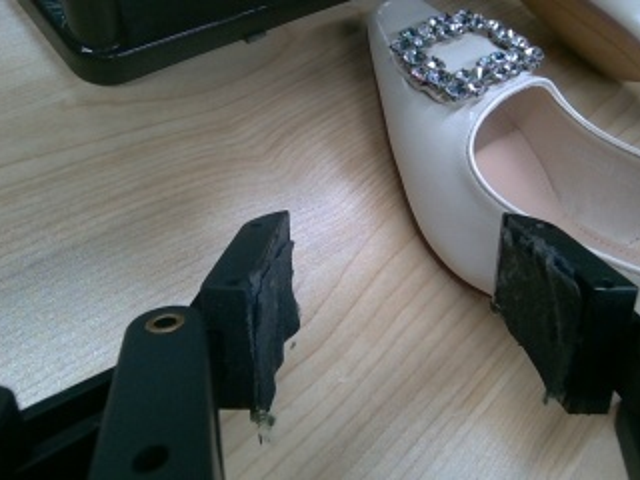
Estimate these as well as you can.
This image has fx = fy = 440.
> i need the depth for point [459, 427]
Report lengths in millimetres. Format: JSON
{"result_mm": 150}
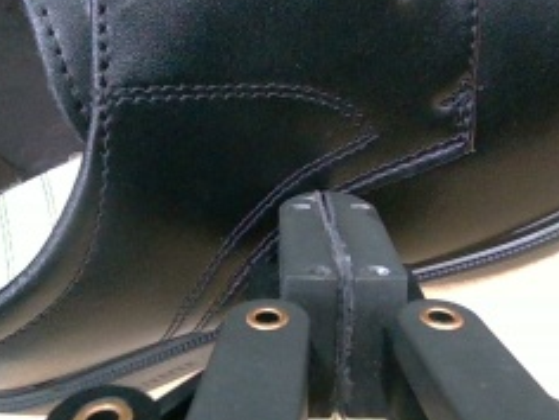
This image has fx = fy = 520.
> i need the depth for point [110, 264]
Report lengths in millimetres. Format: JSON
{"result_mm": 97}
